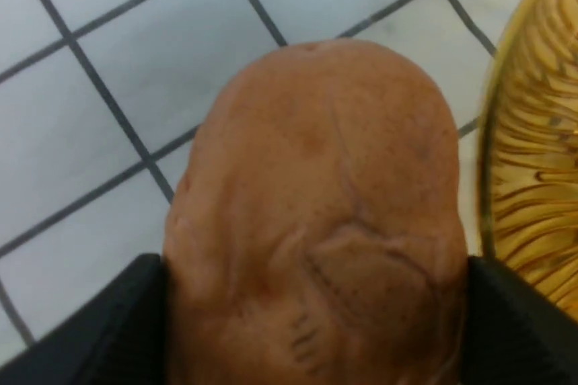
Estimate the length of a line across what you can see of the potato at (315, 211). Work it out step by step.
True span ≈ 5.1 cm
Edge pixels: (169, 211), (457, 211)
Apparent span = 457 - 169 = 288 px
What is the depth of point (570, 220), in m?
0.158
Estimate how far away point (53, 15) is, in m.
0.173
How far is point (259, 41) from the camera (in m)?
0.175
